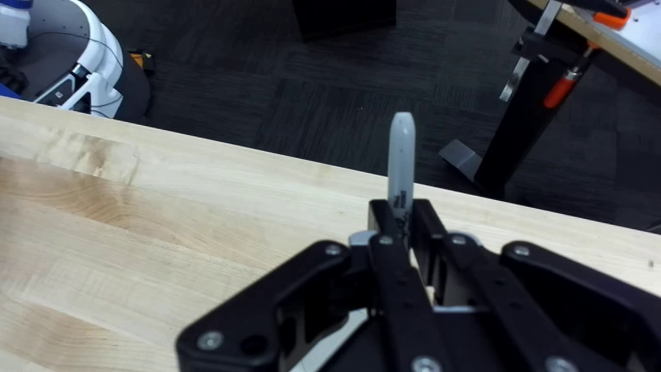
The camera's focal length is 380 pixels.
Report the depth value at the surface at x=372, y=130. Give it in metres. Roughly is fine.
1.34 m
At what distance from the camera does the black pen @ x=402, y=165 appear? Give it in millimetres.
160 mm
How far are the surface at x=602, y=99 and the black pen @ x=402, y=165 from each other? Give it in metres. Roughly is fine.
1.47 m
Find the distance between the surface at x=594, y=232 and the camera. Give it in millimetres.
305 mm
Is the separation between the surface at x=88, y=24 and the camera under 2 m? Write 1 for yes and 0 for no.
1
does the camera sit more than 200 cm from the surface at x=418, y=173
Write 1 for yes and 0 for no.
0
